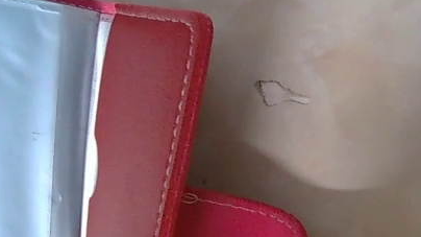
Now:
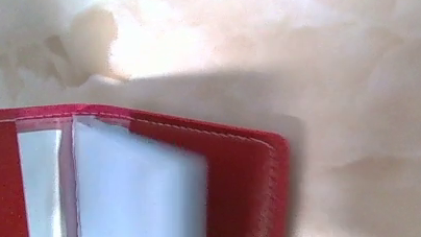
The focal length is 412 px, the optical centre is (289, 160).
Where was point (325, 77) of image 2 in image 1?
out of view
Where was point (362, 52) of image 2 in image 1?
out of view
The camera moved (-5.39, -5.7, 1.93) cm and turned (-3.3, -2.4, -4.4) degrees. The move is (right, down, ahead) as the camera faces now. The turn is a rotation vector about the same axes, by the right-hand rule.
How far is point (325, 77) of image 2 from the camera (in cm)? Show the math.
In image 1: out of view, so can't triangulate
Depth by eye: about 11.1 cm
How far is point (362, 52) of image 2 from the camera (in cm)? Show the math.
In image 1: out of view, so can't triangulate
Depth by eye: about 10.5 cm
